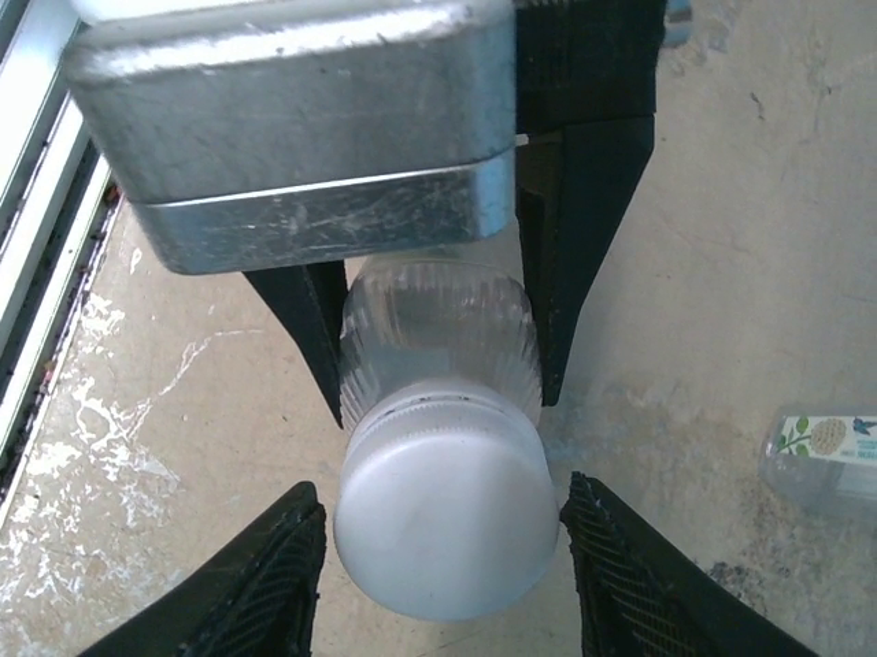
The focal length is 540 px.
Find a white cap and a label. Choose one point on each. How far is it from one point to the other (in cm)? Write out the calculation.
White cap: pixel (446, 512), depth ≈ 9.1 cm
Label: pixel (817, 437), depth ≈ 32.0 cm
Offset across the image ≈ 22.9 cm
Depth offset = 32.0 − 9.1 = 22.9 cm
Straight-line distance = √(offset across the image² + depth offset²) = √(22.9² + 22.9²) = 32.4 cm
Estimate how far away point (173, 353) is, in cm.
25.5
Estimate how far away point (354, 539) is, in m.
0.093
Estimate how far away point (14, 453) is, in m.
0.233
